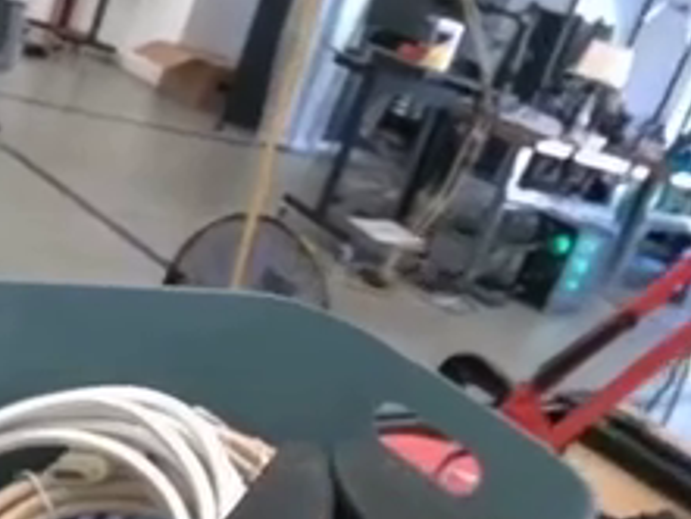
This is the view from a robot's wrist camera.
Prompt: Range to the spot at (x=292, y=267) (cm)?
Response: 252.1cm

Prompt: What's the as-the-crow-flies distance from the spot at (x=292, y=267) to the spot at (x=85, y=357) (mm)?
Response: 2100mm

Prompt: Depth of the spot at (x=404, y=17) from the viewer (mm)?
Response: 4933mm

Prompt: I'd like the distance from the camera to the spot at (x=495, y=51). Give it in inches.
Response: 205.8in

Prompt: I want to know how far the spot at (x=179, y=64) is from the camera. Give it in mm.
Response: 6344mm

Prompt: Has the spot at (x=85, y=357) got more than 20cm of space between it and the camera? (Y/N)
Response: Y

